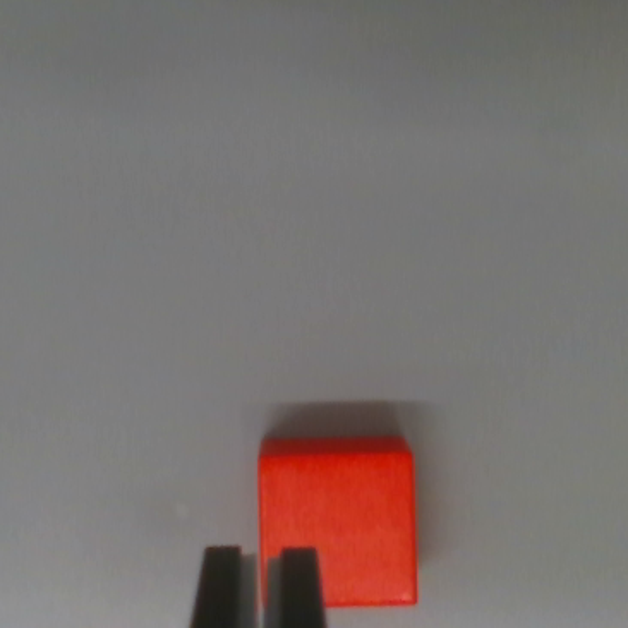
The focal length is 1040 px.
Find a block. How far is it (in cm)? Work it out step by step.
Pixel: (335, 495)
Edge pixels: (261, 524), (414, 520)
Size in the image = √((414 - 261)² + (524 - 520)²) = 153 px
Actual size ≈ 4.3 cm
Distance = focal length · actual size / size in the image = 1040 · 4.3 / 153 = 29.2 cm
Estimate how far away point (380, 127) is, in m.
0.313
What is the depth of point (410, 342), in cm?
31.5
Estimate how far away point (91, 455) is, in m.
0.318
